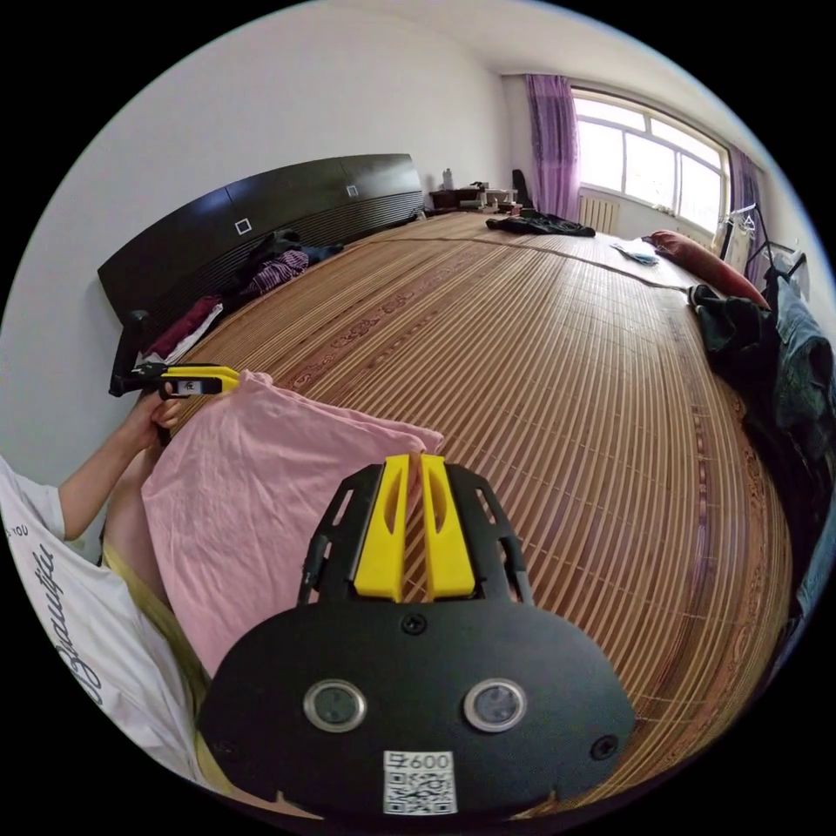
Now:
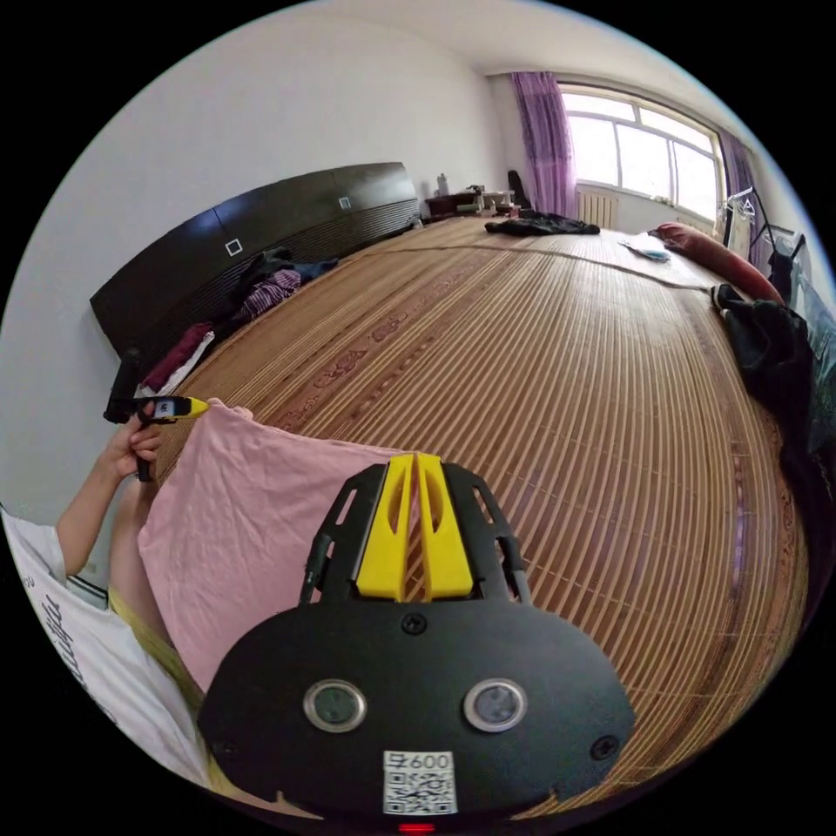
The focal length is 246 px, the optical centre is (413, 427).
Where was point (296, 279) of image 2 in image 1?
[304, 260]
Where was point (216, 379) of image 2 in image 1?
[228, 345]
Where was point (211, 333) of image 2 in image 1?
[220, 306]
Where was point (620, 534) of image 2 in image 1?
[588, 457]
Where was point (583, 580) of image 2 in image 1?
[560, 488]
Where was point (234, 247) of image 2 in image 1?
[243, 226]
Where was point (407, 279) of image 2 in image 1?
[412, 265]
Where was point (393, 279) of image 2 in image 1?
[399, 264]
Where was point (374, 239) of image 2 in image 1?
[379, 227]
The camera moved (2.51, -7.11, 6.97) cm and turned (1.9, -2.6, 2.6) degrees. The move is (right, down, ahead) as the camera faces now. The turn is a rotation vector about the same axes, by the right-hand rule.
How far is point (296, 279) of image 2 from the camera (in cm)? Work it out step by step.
Same point in image 1: (304, 260)
Lens distortion: too large to triangulate
Estimated depth ~ 103.0 cm
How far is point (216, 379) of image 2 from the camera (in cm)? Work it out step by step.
Same point in image 1: (228, 345)
Lens distortion: too large to triangulate
Estimated depth ~ 62.9 cm
